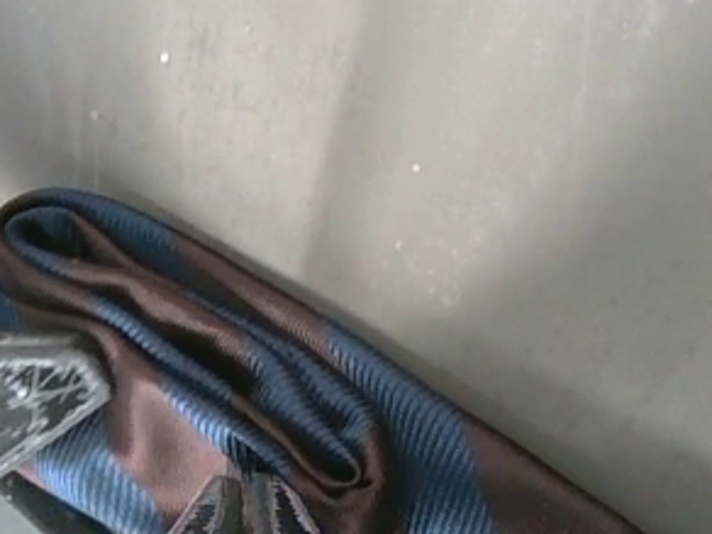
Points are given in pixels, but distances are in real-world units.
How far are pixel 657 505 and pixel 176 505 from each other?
0.249 feet

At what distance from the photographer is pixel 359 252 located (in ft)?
0.461

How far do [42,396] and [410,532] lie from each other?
0.061m

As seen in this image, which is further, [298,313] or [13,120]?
[13,120]

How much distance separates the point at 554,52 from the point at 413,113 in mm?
21

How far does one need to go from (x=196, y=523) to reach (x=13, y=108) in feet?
0.330

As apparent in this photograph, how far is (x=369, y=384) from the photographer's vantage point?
13.9cm

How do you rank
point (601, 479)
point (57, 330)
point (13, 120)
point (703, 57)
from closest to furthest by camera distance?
point (703, 57) → point (601, 479) → point (57, 330) → point (13, 120)

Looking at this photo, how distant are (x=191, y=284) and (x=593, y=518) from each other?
72 millimetres

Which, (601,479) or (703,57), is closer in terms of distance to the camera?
(703,57)

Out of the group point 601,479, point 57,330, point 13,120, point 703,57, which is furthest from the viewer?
point 13,120

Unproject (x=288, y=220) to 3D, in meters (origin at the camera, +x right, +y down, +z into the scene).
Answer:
(-0.010, -0.007, 0.147)

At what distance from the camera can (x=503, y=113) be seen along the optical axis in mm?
118

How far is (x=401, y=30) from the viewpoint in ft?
0.403

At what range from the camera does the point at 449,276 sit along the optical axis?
0.132 m

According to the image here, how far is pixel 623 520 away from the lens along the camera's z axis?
125 millimetres

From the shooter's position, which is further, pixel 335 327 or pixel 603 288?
pixel 335 327

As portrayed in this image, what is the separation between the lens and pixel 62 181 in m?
0.179

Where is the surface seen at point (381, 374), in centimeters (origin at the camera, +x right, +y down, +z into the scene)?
(0.4, 1.6, 13.8)

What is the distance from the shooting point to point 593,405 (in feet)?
0.412

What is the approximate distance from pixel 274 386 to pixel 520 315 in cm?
3.8

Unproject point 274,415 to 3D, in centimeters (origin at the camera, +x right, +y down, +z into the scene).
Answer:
(-1.2, 2.2, 14.2)

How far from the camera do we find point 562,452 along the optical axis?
0.431ft
